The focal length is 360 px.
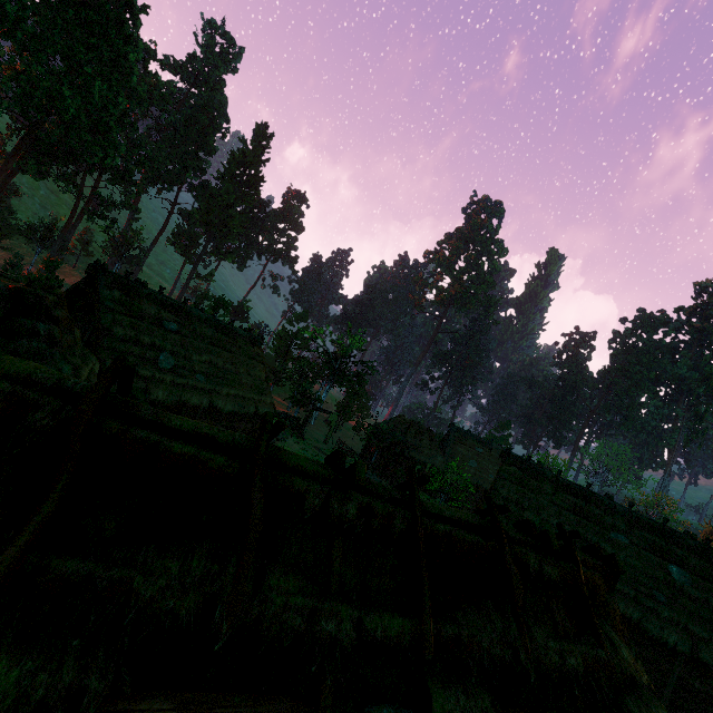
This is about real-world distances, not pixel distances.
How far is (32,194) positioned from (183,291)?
88.1 ft

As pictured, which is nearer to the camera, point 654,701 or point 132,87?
point 654,701

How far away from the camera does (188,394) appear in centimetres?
1930

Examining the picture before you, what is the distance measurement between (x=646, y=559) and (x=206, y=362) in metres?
27.0

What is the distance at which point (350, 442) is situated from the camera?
161 feet

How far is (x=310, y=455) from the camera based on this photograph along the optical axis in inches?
1255

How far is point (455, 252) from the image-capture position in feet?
248

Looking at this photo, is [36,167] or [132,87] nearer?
[36,167]

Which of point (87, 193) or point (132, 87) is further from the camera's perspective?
point (87, 193)

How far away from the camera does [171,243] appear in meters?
52.3

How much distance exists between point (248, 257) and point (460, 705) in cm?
6510

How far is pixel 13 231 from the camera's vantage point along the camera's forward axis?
3866 cm

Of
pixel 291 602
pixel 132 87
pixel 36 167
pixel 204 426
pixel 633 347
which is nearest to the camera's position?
pixel 291 602

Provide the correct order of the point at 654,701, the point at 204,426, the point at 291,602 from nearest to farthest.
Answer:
the point at 291,602 → the point at 204,426 → the point at 654,701

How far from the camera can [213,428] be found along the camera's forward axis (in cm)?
416

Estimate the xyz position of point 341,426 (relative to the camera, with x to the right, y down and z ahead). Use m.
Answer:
(-2.47, 11.46, 58.66)

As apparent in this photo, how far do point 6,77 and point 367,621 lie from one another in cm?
4768

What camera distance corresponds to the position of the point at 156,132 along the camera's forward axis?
182ft

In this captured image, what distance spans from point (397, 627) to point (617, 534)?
2282 cm

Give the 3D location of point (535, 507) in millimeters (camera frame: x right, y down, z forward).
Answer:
(10846, 9157, 21625)

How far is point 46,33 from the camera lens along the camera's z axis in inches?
1100

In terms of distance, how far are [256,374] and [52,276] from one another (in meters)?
17.6

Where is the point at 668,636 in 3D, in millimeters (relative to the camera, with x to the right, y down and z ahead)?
(14477, 12980, 16516)
